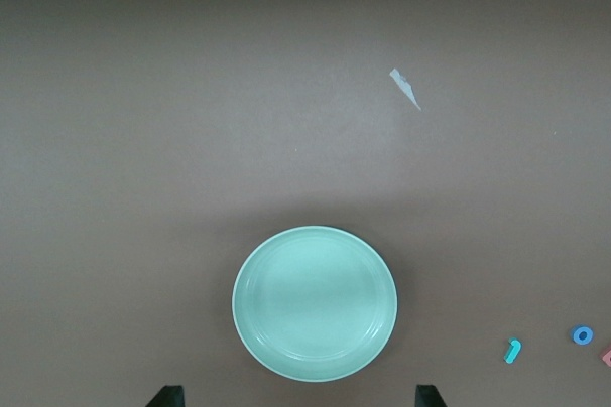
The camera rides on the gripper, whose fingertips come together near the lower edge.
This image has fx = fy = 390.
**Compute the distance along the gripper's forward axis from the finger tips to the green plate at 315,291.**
32.5 cm

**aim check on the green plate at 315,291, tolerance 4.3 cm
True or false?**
True

